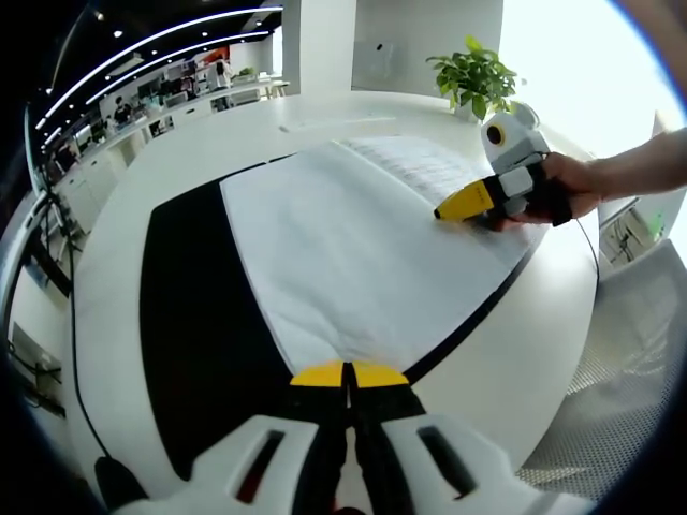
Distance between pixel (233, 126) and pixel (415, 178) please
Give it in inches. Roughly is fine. About 20 in.
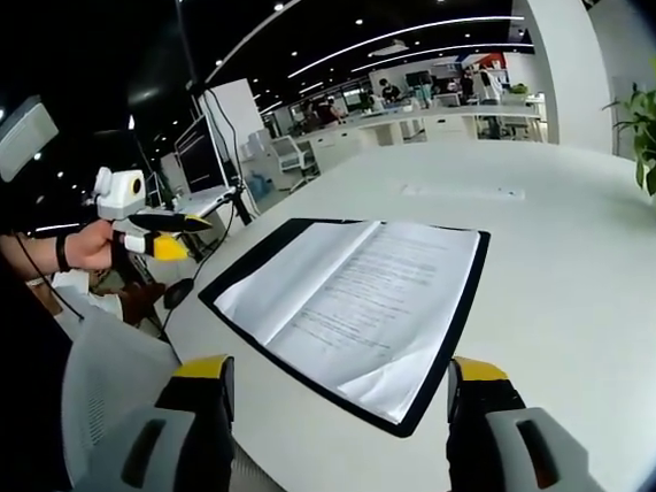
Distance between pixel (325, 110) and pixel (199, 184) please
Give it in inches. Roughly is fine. About 189 in.
